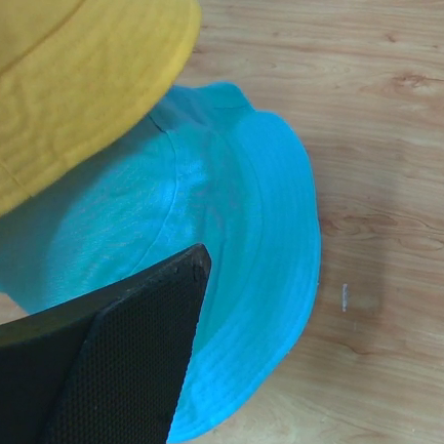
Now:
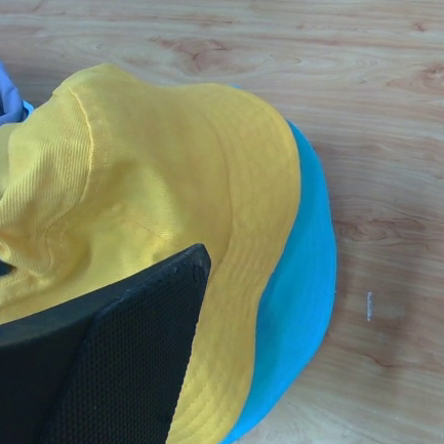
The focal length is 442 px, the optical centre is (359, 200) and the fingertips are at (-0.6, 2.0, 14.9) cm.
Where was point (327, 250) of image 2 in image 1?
[312, 247]
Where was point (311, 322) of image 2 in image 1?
[292, 314]
